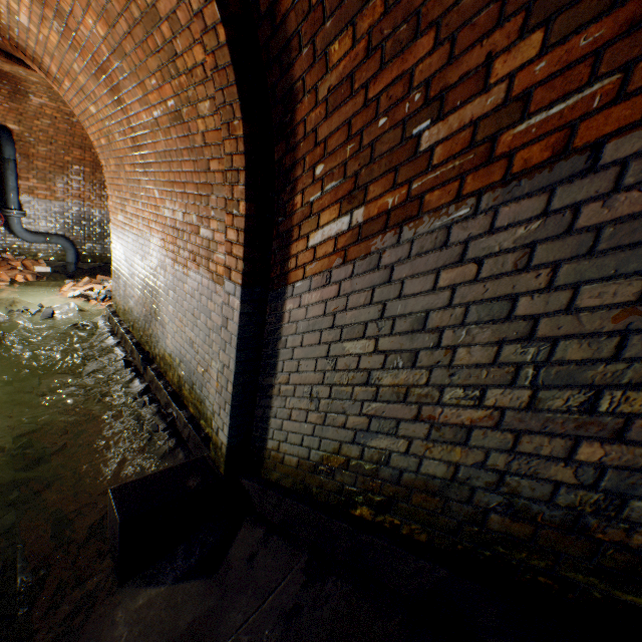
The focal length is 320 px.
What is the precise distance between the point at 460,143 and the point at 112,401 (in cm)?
473

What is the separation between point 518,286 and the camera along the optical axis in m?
1.15

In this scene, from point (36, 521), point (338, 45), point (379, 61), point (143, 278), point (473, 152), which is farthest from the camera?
point (143, 278)

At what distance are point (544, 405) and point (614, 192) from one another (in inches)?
27.7

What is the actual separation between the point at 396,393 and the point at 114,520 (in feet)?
6.95

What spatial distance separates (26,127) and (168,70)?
834 cm

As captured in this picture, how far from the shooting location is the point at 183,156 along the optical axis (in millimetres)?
2957

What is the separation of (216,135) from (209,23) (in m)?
0.76

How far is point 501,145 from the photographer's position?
3.75 feet

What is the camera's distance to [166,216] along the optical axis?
12.0 ft

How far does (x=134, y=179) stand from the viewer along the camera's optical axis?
4.32 metres

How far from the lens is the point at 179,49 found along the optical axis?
7.20 ft

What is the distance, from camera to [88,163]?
891 cm

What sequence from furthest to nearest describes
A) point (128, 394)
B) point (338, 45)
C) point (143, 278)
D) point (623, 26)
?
point (143, 278) → point (128, 394) → point (338, 45) → point (623, 26)

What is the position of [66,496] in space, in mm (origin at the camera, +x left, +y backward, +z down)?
(2367, -2988, 1630)

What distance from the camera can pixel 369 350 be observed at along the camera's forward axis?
167cm

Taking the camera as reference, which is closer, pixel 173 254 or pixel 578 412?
pixel 578 412

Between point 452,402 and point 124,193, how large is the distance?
216 inches

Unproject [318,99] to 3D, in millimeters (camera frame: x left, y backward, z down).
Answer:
(13, -1666, -1148)

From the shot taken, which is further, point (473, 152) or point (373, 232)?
point (373, 232)

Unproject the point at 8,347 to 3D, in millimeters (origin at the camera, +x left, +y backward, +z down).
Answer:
(4734, -4863, 403)

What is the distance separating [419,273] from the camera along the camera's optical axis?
1425 millimetres
